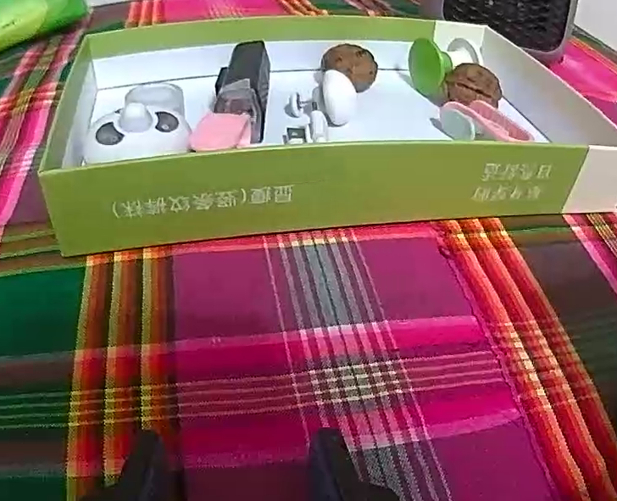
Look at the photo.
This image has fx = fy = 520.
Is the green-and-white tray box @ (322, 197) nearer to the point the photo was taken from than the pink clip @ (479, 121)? yes
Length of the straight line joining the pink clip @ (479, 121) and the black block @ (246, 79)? distance from the pink clip @ (479, 121) to the black block @ (246, 79) is roughly 10.7 cm
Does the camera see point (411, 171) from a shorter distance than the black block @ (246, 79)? yes
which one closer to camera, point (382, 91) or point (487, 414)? Out of point (382, 91) and point (487, 414), closest to the camera is point (487, 414).
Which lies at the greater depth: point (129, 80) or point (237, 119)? Depth comparison of point (129, 80) and point (237, 119): the farther is point (129, 80).
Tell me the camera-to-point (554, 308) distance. Point (554, 308) lies at roughly 17.1 cm from the camera.
